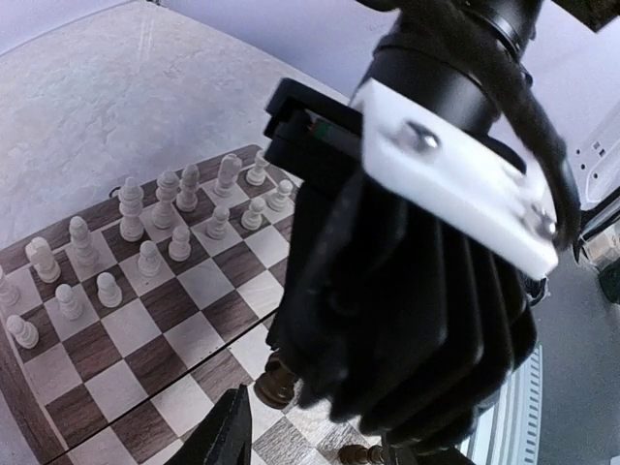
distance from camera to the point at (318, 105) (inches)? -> 4.1 in
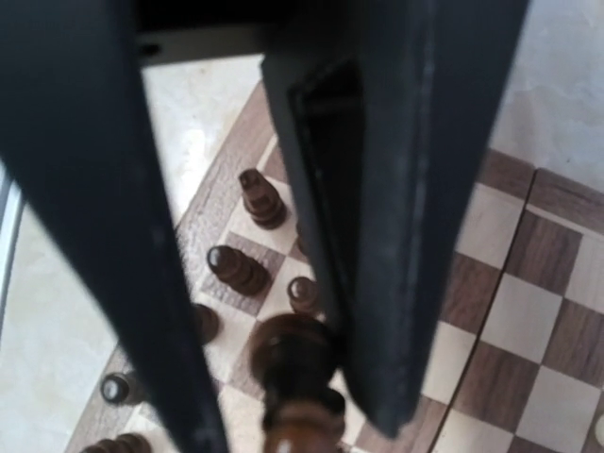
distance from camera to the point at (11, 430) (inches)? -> 9.0 in
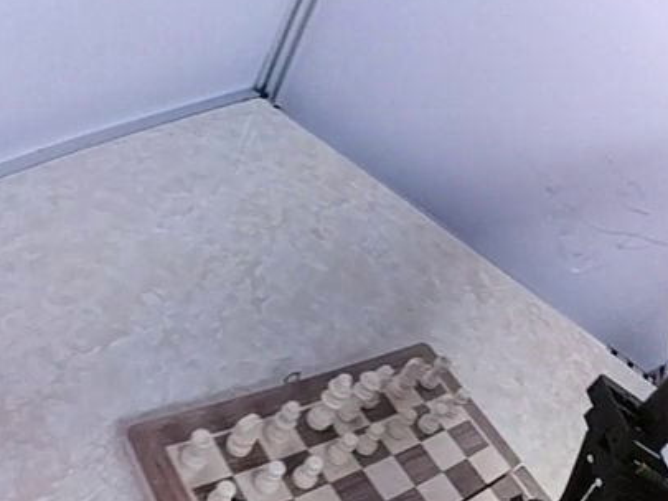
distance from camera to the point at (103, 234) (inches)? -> 19.9 in
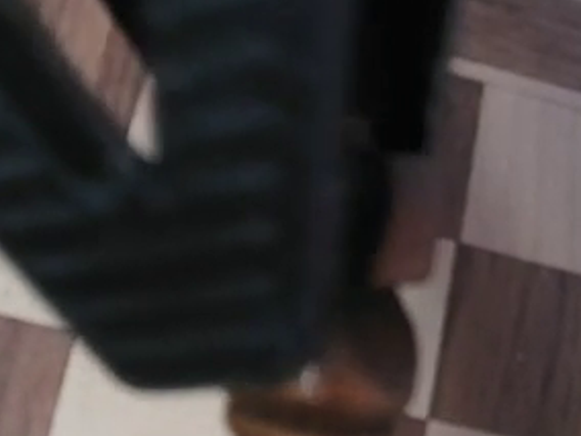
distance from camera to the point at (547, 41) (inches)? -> 7.5 in
